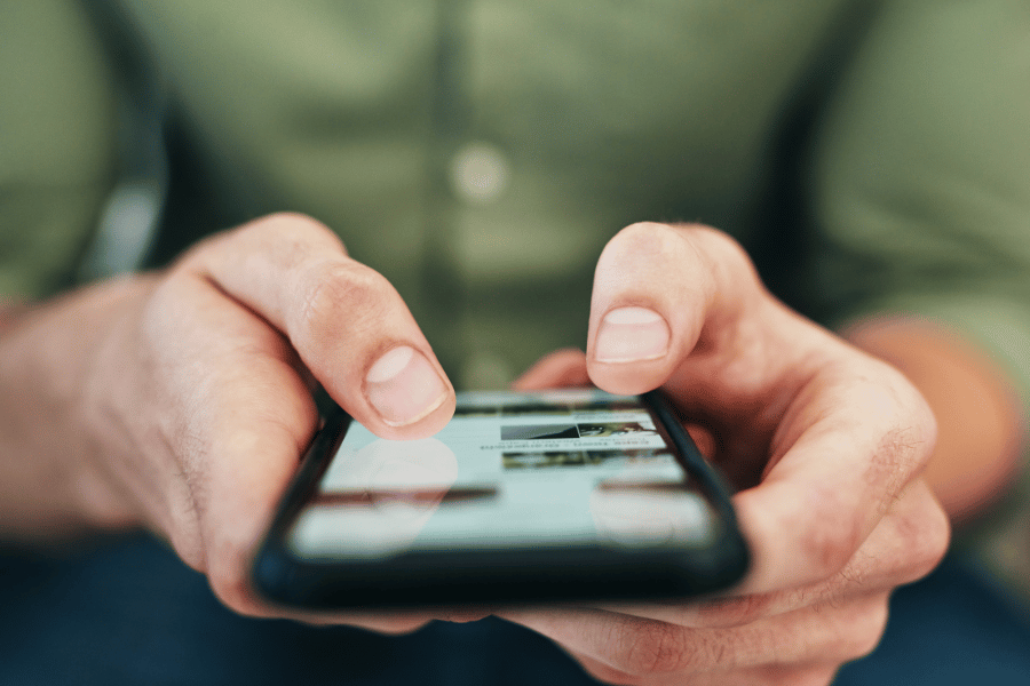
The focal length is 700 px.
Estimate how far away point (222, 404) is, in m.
0.138
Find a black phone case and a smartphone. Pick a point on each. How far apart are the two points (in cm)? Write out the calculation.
Black phone case: at (492, 563), depth ≈ 10.4 cm
Smartphone: at (506, 510), depth ≈ 11.7 cm
Gap across the image ≈ 0.5 cm
Depth gap = 11.7 - 10.4 = 1.3 cm
Total distance = √(gap across the image² + depth gap²) = √(0.5² + 1.3²) = 1.4 cm
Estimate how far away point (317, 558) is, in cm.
10.4
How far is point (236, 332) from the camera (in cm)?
15.5
